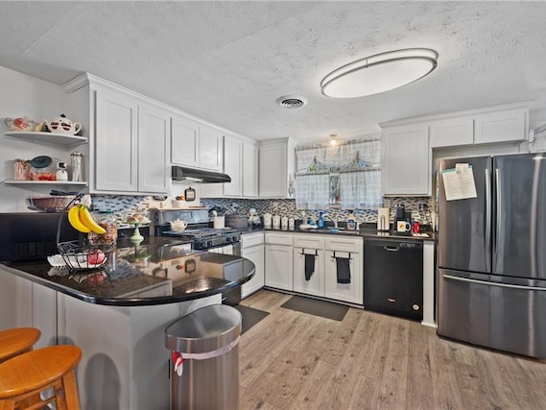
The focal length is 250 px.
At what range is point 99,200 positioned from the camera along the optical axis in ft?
7.82

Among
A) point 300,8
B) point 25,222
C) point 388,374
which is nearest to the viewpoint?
point 300,8

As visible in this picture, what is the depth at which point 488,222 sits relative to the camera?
213 cm

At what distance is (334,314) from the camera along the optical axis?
286 cm

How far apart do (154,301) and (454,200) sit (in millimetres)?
2533

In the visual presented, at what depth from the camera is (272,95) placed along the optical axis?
232 centimetres

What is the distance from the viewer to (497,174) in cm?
212

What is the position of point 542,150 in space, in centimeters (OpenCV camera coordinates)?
(315, -64, 289)

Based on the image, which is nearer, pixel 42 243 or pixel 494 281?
pixel 42 243

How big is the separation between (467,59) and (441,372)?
226 cm

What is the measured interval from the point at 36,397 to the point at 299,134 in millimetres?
3496

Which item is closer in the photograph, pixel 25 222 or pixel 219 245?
pixel 25 222

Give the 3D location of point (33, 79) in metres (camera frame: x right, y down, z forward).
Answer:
(-1.92, -1.01, 2.01)

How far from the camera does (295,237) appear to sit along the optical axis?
3410mm

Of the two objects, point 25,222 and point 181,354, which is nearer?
point 181,354

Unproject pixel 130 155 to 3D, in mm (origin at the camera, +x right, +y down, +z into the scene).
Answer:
(-1317, -461, 2307)

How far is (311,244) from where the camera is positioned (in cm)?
328

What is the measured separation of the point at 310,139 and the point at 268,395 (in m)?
3.28

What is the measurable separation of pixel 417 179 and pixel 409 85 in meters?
1.21

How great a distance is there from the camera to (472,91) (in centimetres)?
221

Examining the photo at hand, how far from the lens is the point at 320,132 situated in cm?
348

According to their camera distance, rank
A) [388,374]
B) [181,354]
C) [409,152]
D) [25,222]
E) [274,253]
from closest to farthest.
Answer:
1. [181,354]
2. [25,222]
3. [388,374]
4. [409,152]
5. [274,253]

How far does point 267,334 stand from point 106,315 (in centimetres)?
163
